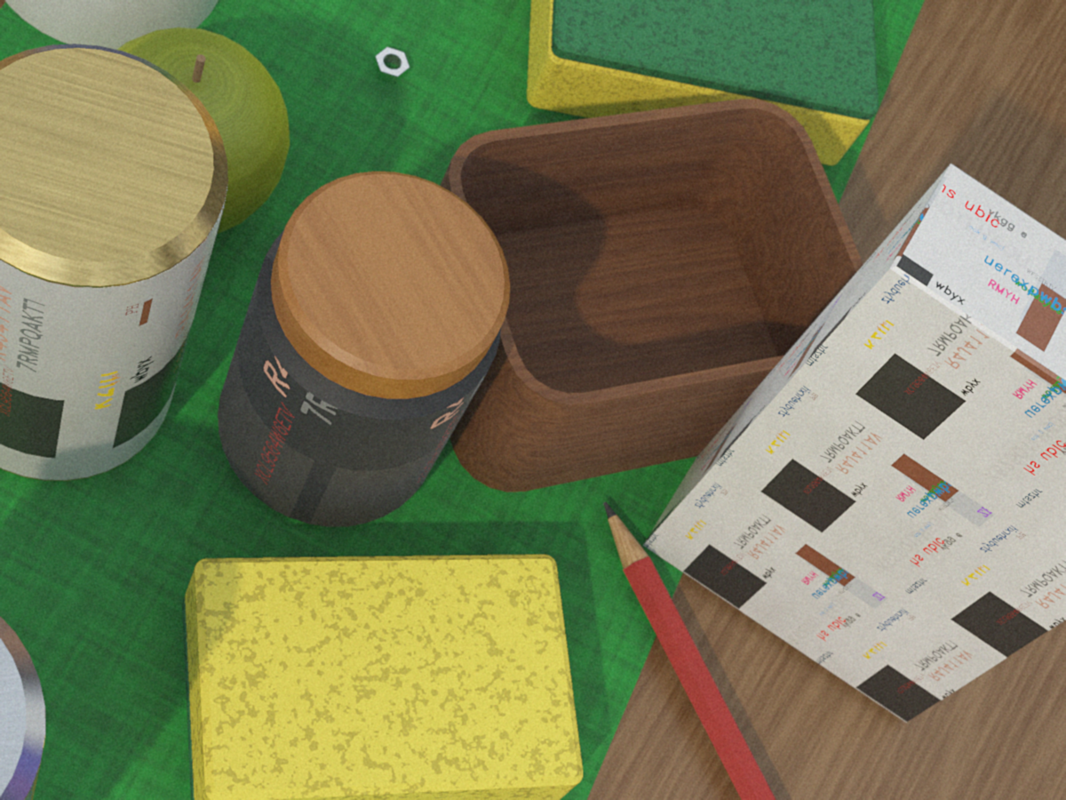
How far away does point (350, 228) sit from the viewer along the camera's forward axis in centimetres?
49.4

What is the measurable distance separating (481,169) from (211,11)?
11.8 cm

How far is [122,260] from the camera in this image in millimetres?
447

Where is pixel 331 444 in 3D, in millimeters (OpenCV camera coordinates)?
(-52, 11, 512)

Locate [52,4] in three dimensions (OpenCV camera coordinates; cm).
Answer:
(-14.5, -12.0, 59.6)

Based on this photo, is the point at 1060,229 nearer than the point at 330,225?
No

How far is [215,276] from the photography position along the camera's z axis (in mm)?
591

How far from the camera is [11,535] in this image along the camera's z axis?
539 millimetres

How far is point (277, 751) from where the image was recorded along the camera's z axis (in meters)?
0.502

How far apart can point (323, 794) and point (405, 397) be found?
0.104 metres

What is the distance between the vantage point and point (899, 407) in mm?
478

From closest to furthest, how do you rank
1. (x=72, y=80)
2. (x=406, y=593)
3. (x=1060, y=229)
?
(x=72, y=80)
(x=406, y=593)
(x=1060, y=229)

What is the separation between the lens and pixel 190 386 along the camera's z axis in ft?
1.880

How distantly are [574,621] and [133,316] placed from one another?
0.570ft

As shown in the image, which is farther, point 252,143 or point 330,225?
point 252,143

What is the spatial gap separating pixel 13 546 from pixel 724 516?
0.197 metres

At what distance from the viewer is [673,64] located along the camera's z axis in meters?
0.629
